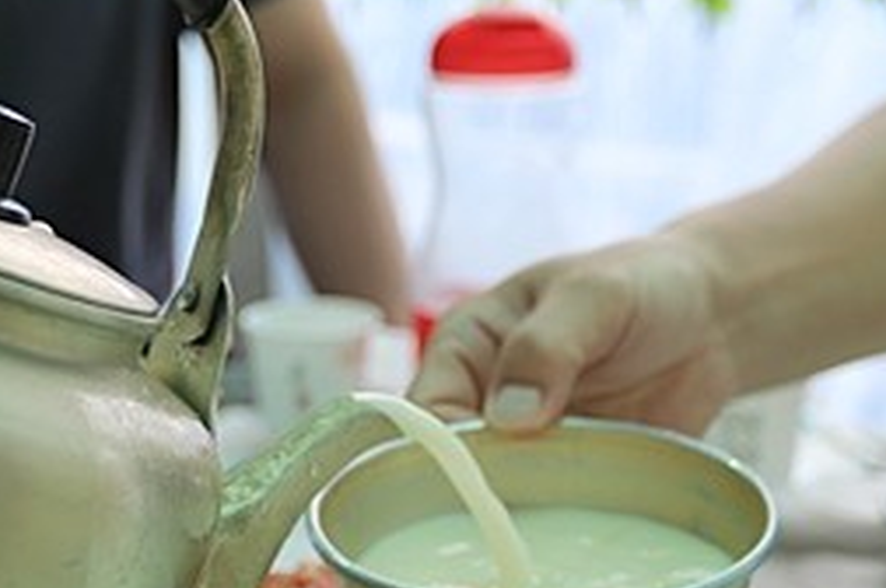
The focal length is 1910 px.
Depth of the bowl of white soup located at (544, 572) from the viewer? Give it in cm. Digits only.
66.7

